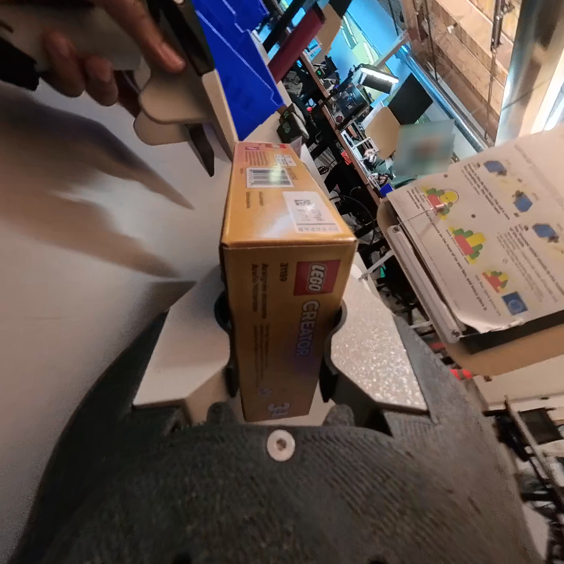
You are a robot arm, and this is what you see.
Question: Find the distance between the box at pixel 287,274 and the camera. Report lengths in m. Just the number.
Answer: 0.08

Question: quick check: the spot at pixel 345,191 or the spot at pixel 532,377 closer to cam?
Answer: spot at pixel 345,191

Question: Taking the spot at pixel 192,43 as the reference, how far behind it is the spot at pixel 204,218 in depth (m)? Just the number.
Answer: 0.12

